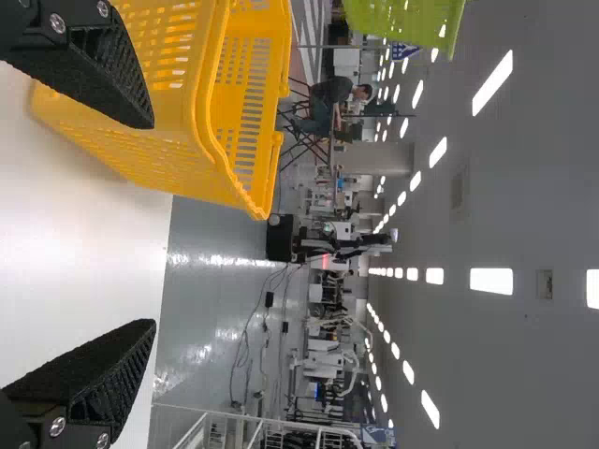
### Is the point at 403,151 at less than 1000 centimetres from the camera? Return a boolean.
True

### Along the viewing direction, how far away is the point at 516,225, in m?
~3.701 metres

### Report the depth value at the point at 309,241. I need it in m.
~4.681 metres

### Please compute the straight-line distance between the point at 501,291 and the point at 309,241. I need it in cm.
~223.8 centimetres

